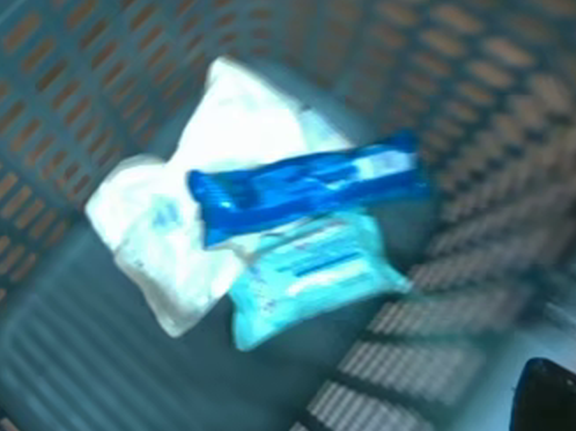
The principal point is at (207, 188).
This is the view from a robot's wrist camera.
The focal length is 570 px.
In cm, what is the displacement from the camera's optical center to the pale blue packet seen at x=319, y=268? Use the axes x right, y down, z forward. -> (8.3, 5.9, 42.1)
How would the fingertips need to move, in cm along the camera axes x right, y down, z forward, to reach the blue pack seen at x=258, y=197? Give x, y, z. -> (3.7, -2.7, 31.0)
